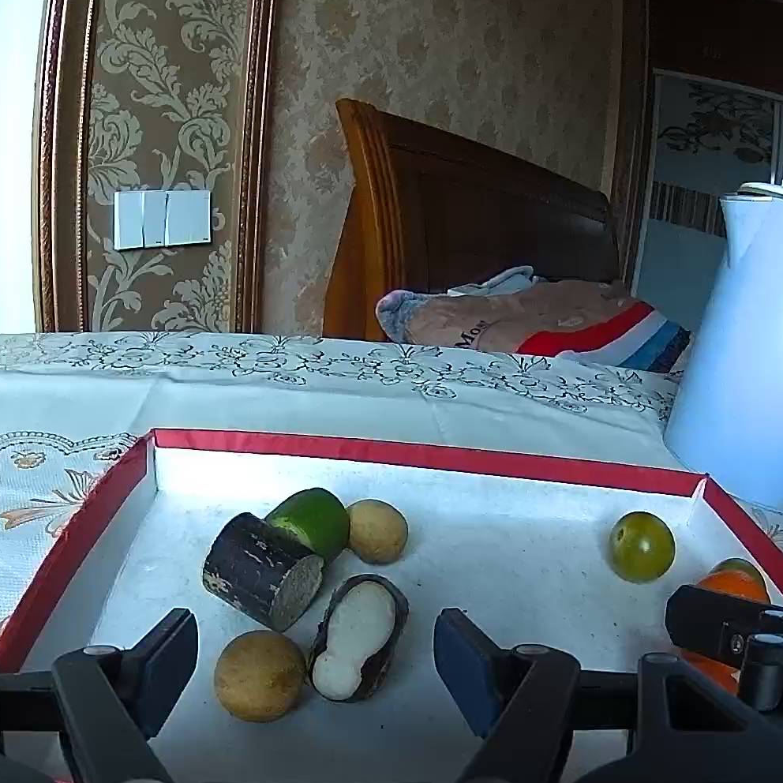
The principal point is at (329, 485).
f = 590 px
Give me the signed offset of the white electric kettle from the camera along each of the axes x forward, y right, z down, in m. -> (0.313, 0.328, -0.091)
